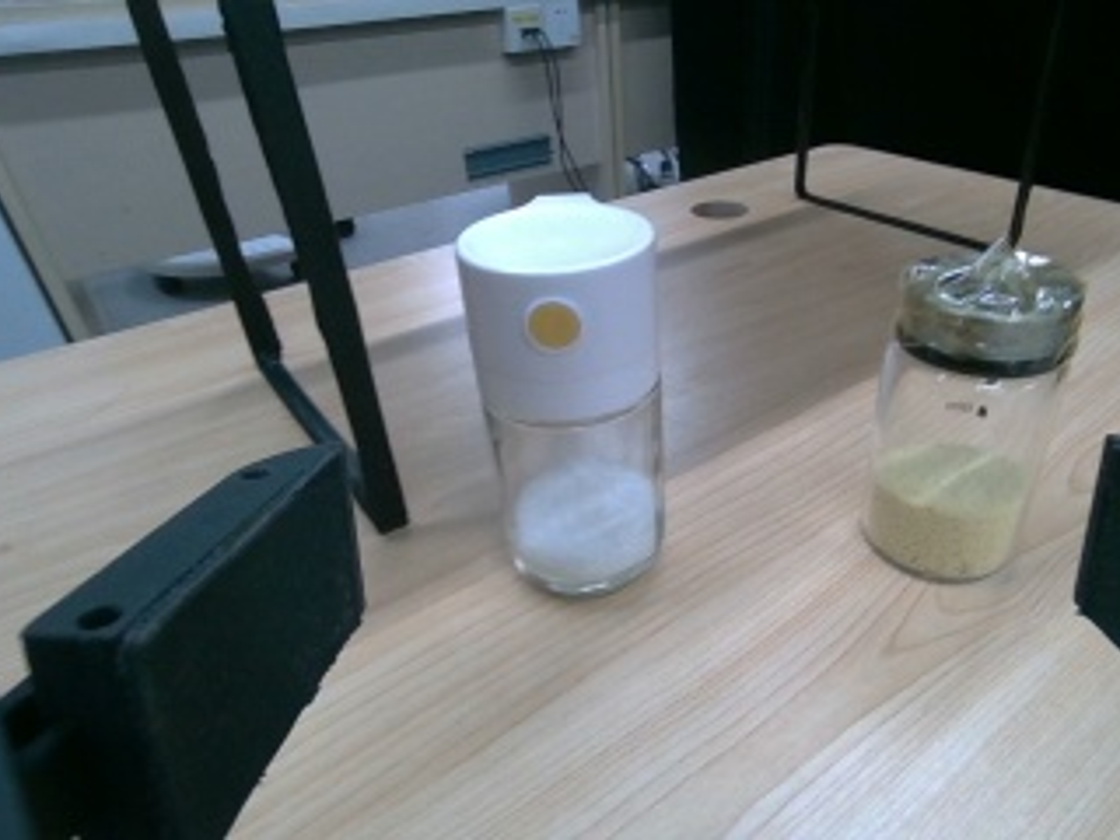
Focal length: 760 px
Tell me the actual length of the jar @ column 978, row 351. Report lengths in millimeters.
127 millimeters
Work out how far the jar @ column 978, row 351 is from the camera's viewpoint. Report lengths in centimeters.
24.3 centimeters
